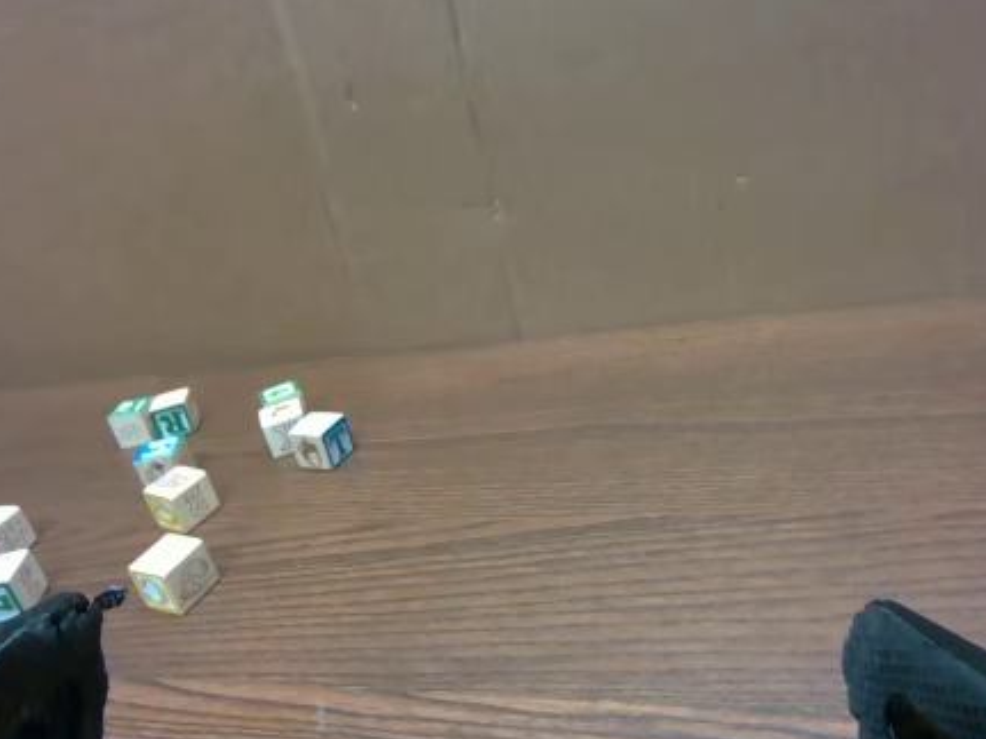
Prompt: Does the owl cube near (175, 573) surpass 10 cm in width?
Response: no

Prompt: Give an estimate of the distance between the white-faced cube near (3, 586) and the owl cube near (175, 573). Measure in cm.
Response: ~11.1 cm

